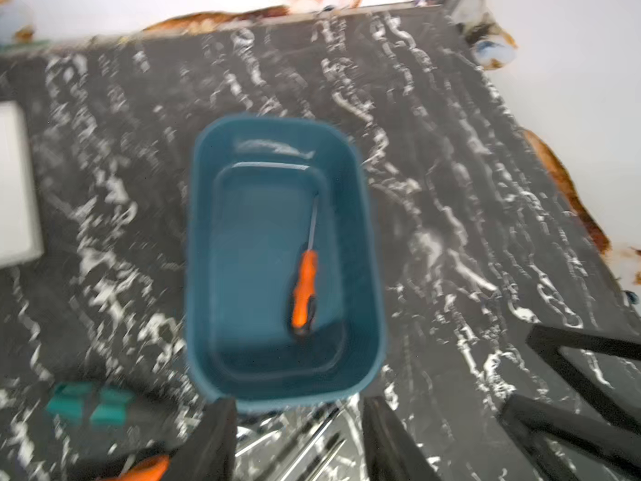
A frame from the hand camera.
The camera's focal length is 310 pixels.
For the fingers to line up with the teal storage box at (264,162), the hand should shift 0.044 metres to the left.
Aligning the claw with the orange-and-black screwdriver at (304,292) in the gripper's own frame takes 0.002 metres to the right and 0.099 metres down.
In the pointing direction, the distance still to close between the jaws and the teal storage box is 0.296 metres.
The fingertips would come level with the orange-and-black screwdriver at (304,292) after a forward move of 0.196 metres.
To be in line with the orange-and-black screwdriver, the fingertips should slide 0.002 metres to the right.
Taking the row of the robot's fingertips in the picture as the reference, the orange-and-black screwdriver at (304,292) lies above it.
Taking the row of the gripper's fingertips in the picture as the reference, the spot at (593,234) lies above it.
